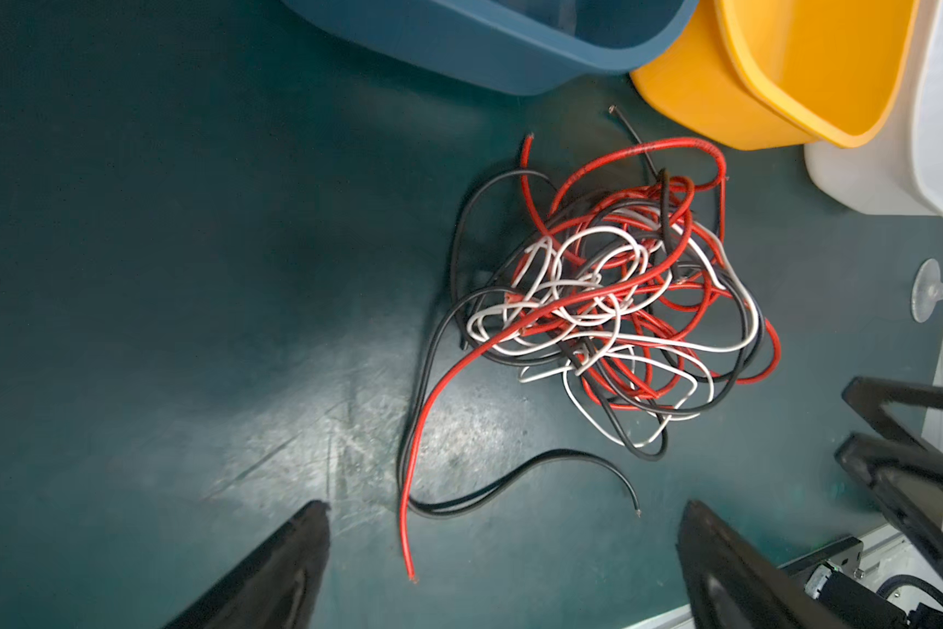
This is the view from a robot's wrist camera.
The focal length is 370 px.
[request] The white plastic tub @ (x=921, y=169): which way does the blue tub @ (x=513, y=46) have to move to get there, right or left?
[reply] right
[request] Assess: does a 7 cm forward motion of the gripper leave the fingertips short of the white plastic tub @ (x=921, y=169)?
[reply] yes
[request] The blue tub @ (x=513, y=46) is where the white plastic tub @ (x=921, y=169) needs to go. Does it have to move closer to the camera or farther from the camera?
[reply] closer
